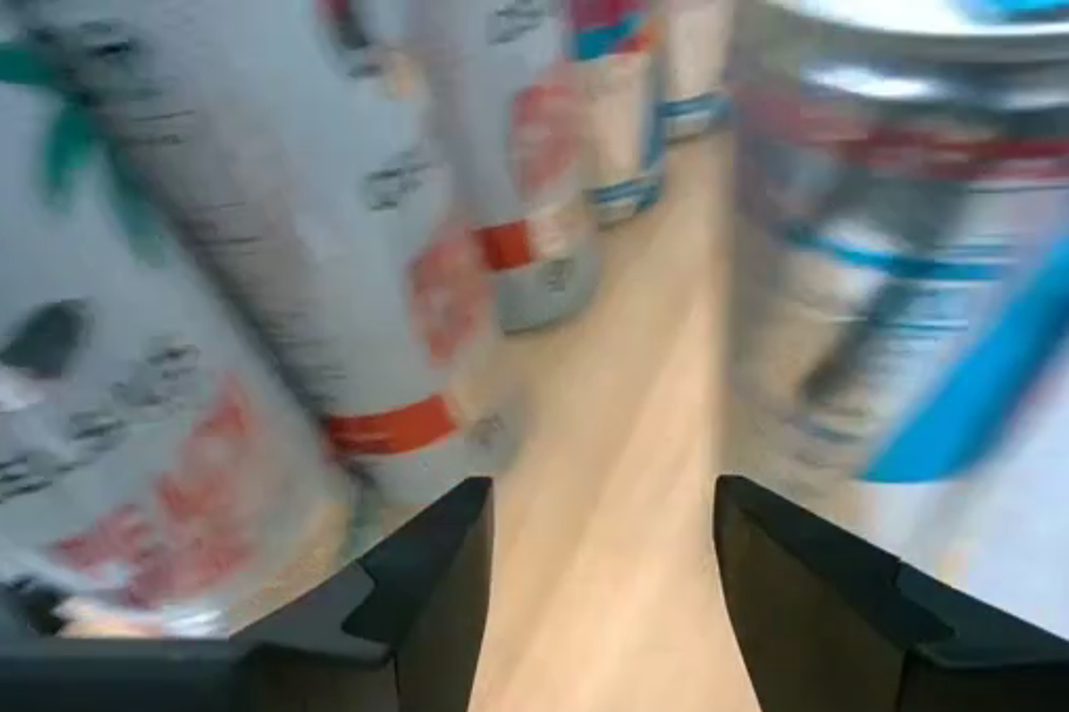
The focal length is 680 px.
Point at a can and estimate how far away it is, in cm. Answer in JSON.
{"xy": [263, 103], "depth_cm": 9.7}
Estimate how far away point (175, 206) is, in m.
0.11
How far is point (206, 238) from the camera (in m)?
0.11
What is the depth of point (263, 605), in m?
0.14
